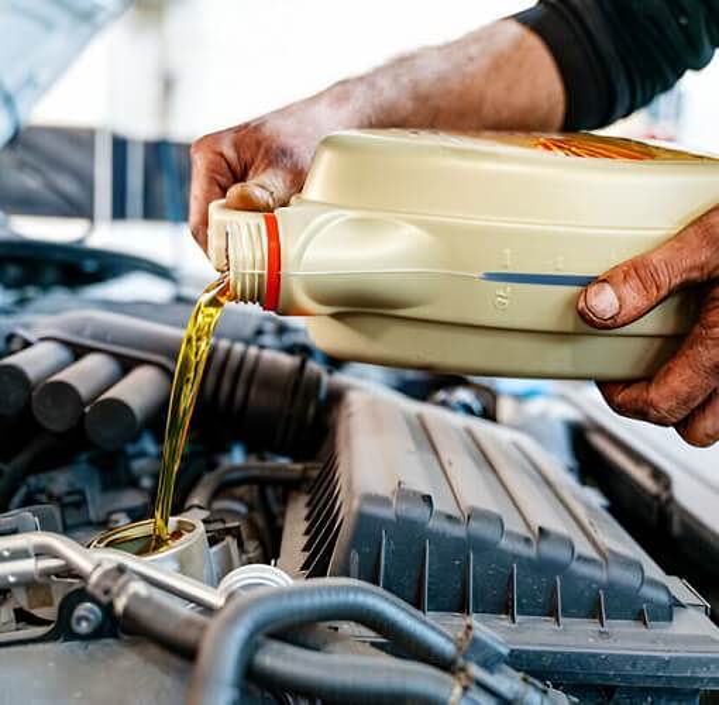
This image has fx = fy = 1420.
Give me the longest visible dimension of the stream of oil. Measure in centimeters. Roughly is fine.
17

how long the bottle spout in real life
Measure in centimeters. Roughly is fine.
7

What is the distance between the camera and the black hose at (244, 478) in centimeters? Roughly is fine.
104

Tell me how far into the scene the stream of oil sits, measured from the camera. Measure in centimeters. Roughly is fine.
89

